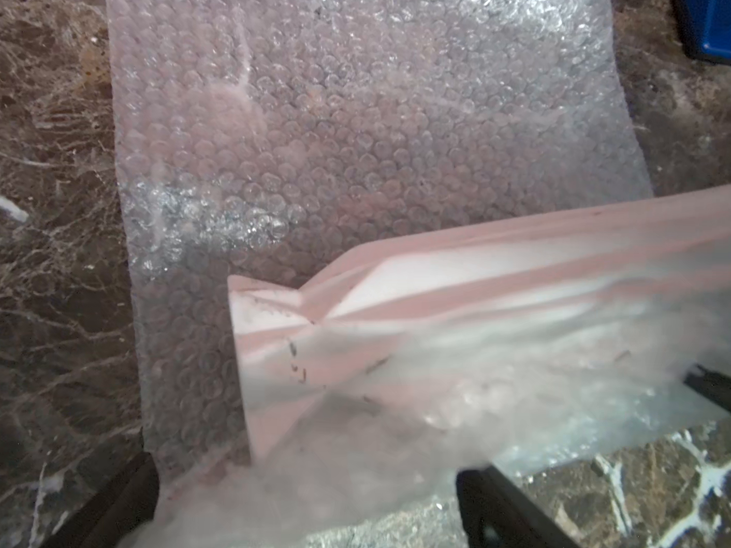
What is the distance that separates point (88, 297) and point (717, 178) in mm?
407

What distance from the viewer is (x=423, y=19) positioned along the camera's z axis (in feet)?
0.73

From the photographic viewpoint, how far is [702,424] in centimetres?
24.1

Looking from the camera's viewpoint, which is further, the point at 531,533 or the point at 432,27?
the point at 432,27

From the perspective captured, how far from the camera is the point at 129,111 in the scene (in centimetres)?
15.0

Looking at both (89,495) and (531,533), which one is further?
(89,495)

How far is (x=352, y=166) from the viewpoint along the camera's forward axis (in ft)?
0.61

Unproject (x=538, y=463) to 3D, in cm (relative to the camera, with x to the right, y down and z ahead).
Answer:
(8.6, 9.1, 19.8)

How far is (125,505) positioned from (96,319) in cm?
9.1

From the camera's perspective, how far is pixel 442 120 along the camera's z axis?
8.46 inches

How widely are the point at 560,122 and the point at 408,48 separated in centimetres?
11.0

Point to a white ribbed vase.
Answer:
(490, 272)

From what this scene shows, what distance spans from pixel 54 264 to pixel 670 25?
1.466 feet

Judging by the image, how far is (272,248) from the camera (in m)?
0.16

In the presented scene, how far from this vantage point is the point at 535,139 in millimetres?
237

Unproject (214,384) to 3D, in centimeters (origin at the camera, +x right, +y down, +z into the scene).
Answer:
(-6.7, 4.6, 14.4)

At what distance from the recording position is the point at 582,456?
0.21 meters

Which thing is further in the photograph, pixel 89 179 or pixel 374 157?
pixel 374 157
